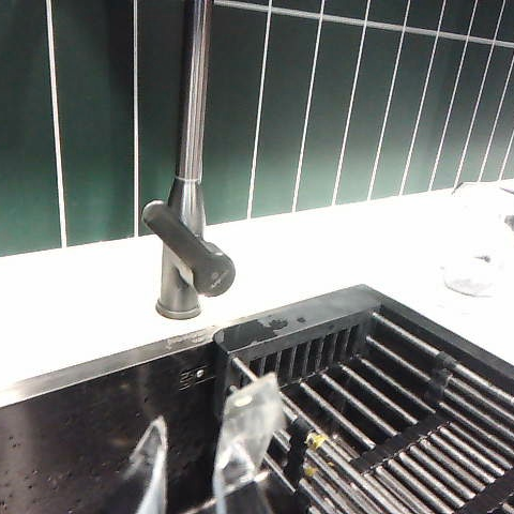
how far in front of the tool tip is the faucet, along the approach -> Still 28.9 cm.
